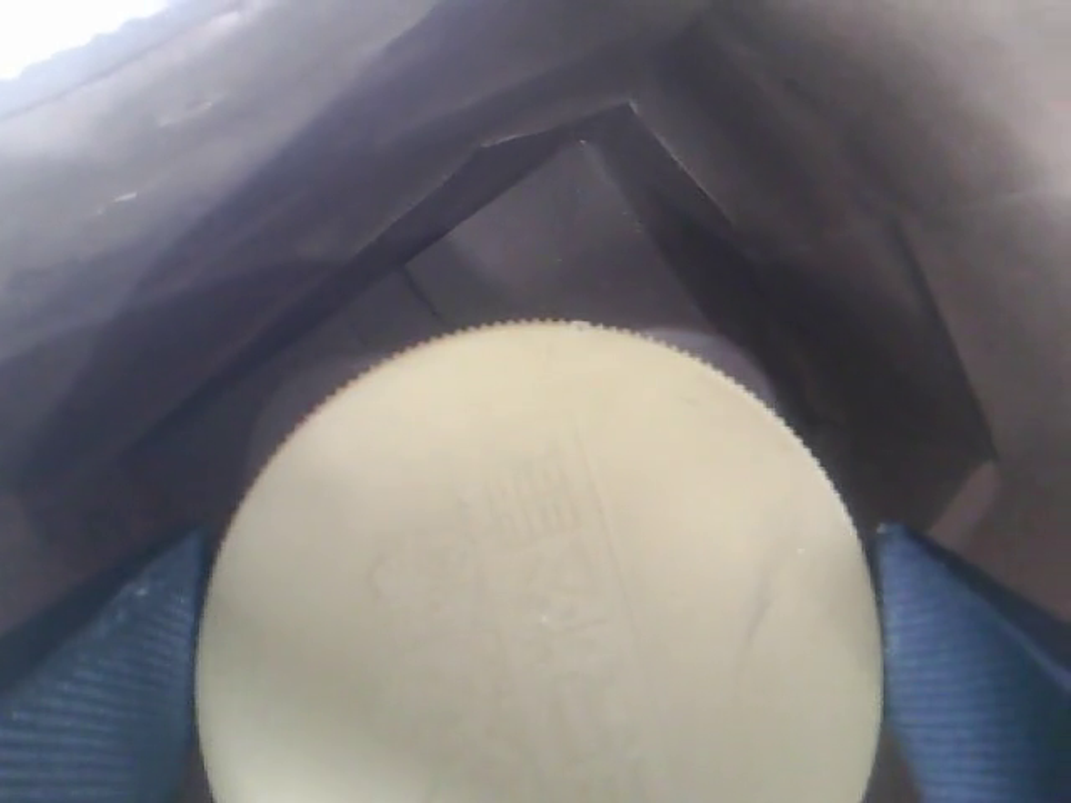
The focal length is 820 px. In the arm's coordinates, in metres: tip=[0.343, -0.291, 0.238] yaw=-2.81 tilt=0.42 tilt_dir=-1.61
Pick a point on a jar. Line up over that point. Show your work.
Jar: pixel (536, 569)
Spot straight below the gripper: (544, 583)
Offset right in the image: about -0.006 m
Offset up in the image: about 0.008 m
Image right, in the arm's axes = (cos(yaw), sin(yaw)) = (cos(-2.81), sin(-2.81)) = (-0.946, -0.326)
Image up, in the arm's axes = (-sin(yaw), cos(yaw)) = (0.326, -0.946)
Move = offset right * image right + offset up * image up = -0.006 * (-0.946, -0.326) + 0.008 * (0.326, -0.946) = (0.008, -0.006) m
Goal = tip + move = (0.343, -0.291) + (0.008, -0.006) = (0.351, -0.297) m
Length of the move = sqrt(0.008^2 + (-0.006)^2) = 0.010 m
Lined up already (within 0.02 m)? 0.010 < 0.02, so yes
